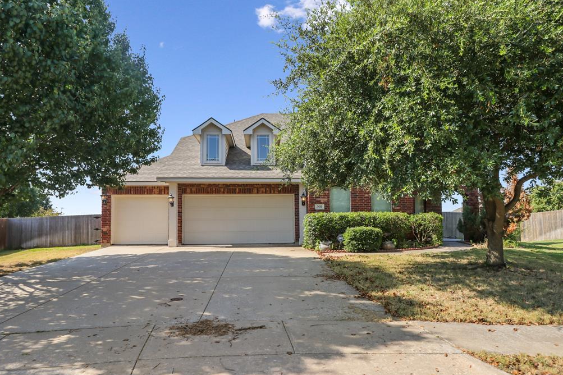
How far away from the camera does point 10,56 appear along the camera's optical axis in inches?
217

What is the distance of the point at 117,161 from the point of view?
890cm

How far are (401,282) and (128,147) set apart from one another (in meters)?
6.96

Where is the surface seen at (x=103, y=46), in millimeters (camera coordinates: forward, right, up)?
(7229, -3795, 2991)

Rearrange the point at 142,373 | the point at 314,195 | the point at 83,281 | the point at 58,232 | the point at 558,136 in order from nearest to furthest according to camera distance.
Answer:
the point at 142,373 → the point at 558,136 → the point at 83,281 → the point at 314,195 → the point at 58,232

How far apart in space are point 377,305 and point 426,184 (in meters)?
2.14

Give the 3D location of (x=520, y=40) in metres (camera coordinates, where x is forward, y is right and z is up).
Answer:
(5.27, 3.72, 2.29)

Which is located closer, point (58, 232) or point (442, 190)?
point (442, 190)

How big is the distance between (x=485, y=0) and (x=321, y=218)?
8.29 meters

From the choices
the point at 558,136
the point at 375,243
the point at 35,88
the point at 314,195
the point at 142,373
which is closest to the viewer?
the point at 142,373

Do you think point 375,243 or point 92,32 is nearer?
point 92,32

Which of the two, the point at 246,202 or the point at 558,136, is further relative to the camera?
the point at 246,202

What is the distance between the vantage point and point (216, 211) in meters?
14.6

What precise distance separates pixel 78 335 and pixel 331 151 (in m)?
5.43

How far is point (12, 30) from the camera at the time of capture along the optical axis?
5.48m

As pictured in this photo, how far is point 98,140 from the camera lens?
756 cm

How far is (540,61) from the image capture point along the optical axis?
520 cm

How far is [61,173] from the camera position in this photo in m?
8.47

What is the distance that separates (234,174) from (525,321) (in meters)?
10.8

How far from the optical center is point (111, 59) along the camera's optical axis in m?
7.42

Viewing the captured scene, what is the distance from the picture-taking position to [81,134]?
7.38 metres

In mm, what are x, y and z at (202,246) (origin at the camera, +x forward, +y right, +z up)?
(13784, -3191, -2406)

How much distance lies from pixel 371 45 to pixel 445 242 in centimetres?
1133
